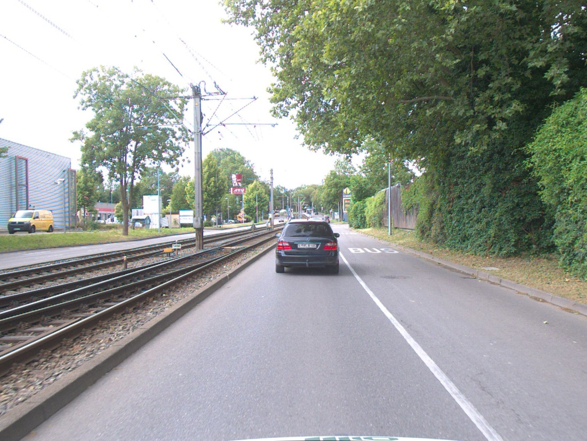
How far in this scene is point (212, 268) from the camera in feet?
58.0

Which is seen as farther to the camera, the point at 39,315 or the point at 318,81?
the point at 318,81

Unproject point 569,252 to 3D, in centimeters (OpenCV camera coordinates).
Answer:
(620, 69, 1303)

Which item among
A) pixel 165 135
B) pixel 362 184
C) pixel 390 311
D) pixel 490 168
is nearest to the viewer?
pixel 390 311

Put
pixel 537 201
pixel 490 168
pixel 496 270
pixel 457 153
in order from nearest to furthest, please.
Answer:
pixel 496 270
pixel 537 201
pixel 490 168
pixel 457 153

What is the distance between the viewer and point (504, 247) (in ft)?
60.6

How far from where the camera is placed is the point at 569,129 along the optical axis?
40.0 ft

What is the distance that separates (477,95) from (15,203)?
5764 cm

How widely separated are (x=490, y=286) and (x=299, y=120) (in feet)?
32.0

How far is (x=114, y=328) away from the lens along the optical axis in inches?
317

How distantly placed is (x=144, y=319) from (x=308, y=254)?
706 centimetres

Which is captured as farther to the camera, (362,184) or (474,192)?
(362,184)

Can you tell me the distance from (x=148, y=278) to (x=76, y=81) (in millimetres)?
42012

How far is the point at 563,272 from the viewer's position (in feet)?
44.1

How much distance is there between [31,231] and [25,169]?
19.3 meters

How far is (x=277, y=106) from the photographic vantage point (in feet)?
74.3

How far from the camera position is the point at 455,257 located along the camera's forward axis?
2020 centimetres

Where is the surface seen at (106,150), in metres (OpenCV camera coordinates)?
(-15.36, -5.53, 49.51)

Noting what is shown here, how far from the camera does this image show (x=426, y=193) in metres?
30.6

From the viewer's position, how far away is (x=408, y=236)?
121 feet

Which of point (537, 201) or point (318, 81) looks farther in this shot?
point (318, 81)

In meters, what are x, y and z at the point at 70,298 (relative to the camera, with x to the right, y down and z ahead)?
(-4.14, 1.37, 11.21)

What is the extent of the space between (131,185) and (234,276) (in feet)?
131
